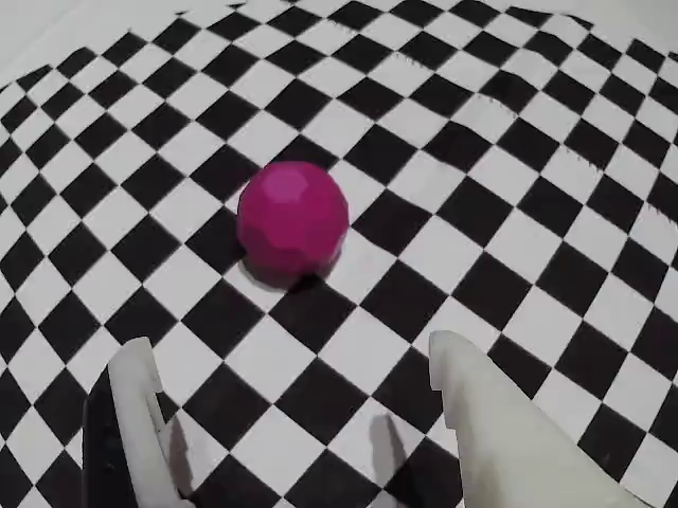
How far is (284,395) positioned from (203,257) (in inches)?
2.13

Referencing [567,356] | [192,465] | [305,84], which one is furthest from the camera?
[305,84]

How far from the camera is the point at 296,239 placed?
0.519 ft

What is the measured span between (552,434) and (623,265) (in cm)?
12.5

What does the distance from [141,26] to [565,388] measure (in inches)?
9.68

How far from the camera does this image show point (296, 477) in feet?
0.49

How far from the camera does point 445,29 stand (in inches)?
9.56

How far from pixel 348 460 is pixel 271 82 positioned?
0.489 feet

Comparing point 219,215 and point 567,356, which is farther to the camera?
point 219,215

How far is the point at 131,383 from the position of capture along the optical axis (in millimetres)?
98

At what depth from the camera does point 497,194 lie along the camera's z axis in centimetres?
19.7

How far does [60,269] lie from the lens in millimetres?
179

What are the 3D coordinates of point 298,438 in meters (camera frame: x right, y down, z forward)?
(-0.024, 0.054, 0.157)

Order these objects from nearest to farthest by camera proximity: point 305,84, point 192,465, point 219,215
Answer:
point 192,465 → point 219,215 → point 305,84

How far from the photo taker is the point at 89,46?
24.1cm

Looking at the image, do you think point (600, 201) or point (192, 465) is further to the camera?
point (600, 201)

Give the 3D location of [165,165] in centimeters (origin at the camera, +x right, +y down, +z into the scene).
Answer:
(-8.0, -3.2, 20.3)

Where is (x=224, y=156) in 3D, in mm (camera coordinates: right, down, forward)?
(-57, -34, 205)

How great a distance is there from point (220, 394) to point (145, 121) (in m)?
0.12

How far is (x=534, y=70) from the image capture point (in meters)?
0.23

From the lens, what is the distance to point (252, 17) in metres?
0.24

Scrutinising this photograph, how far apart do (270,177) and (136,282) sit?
0.202 ft

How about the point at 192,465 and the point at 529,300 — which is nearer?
the point at 192,465
